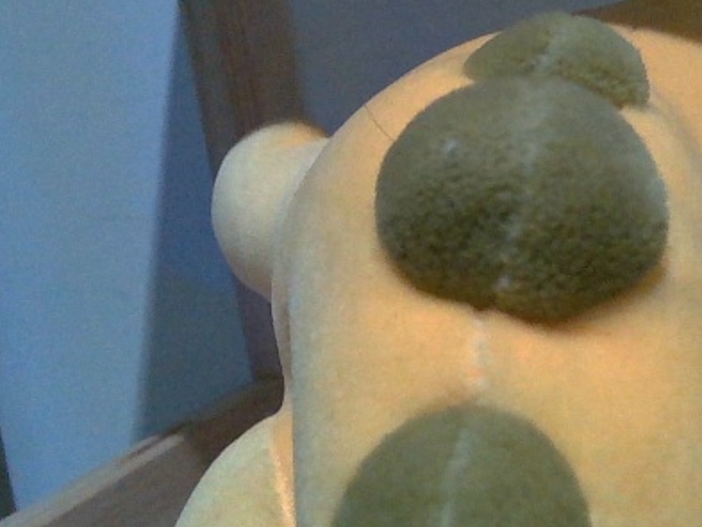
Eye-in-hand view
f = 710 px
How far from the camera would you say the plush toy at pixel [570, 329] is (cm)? 6.6 centimeters
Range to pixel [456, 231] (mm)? 65 millimeters
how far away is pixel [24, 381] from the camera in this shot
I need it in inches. 20.5 inches
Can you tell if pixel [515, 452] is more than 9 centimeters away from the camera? no
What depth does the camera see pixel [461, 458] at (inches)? 2.6 inches
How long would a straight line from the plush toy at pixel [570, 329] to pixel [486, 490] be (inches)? 0.7 inches
